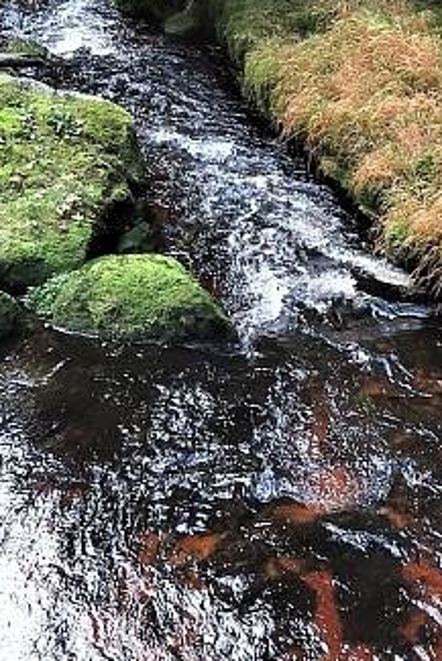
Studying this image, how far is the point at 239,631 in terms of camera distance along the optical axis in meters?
4.62

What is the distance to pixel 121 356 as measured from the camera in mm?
6547

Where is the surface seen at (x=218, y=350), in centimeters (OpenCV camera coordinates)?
(-1, 14, 666)

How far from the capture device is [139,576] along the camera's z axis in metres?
4.93

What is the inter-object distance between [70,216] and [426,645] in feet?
14.7

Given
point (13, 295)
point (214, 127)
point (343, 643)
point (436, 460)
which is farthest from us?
point (214, 127)

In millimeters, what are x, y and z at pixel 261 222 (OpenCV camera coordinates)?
(371, -988, 8066)

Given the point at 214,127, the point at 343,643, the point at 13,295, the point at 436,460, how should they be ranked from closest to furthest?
the point at 343,643 → the point at 436,460 → the point at 13,295 → the point at 214,127

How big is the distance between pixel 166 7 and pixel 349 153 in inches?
209

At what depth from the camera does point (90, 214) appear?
7.51 m

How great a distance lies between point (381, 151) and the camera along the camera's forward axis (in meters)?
7.92

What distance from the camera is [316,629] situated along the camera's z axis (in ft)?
15.2

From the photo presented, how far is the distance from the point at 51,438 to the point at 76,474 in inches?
15.0

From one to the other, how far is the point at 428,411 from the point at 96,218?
3218mm

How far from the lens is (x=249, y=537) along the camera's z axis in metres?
5.15

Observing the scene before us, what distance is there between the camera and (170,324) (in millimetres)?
6671

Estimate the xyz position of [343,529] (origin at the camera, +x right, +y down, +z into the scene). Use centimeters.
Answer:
(70, 113, 518)

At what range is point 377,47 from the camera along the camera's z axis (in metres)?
8.91

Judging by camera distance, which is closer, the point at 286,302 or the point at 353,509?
the point at 353,509

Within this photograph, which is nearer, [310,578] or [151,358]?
[310,578]

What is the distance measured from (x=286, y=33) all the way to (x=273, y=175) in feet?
7.57

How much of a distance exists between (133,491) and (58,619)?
0.96m
